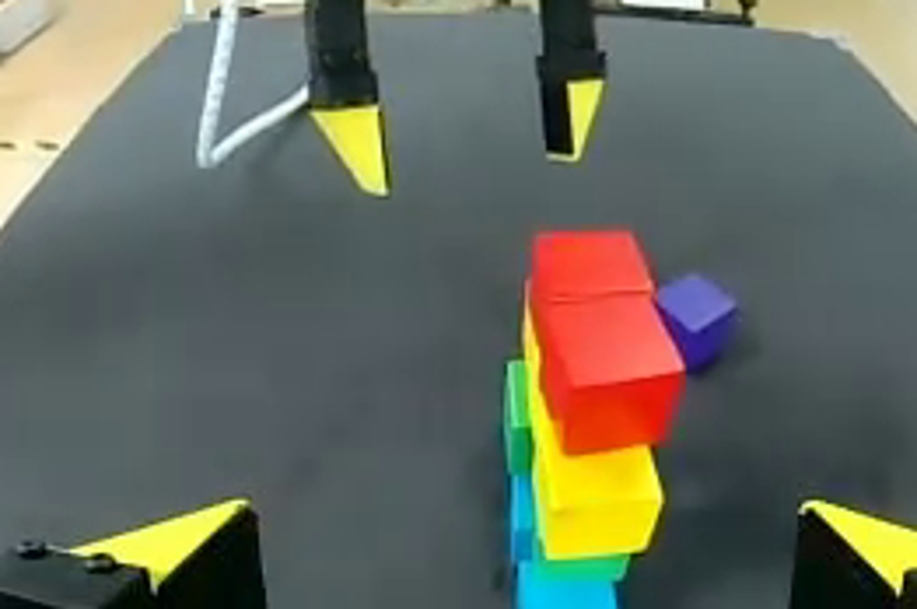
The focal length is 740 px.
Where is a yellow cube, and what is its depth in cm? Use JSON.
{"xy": [596, 498], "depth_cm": 19.1}
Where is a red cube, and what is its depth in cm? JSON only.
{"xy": [614, 376], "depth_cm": 18.5}
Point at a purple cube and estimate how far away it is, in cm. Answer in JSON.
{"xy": [698, 313], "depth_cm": 33.5}
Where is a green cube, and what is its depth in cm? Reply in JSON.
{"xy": [512, 418], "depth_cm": 24.9}
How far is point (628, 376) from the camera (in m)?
0.186
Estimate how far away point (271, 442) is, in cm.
29.1
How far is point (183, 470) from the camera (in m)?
0.274
